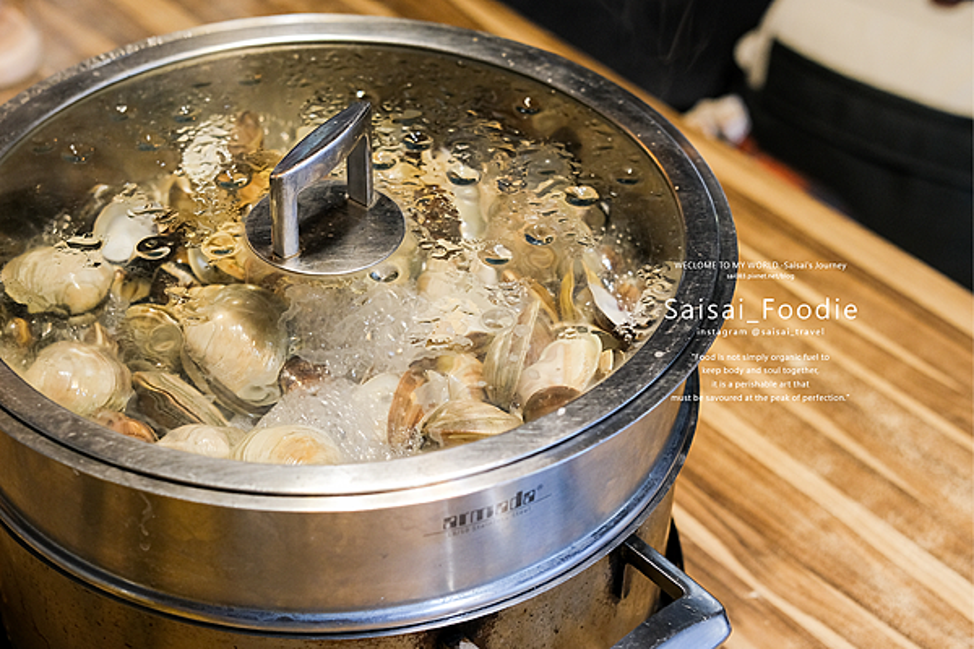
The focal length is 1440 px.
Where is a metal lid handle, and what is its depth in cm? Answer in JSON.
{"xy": [327, 205], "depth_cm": 62.4}
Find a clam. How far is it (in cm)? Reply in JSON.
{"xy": [234, 343], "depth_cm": 58.5}
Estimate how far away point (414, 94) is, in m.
0.705
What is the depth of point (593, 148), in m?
0.669
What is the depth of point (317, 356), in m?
0.592
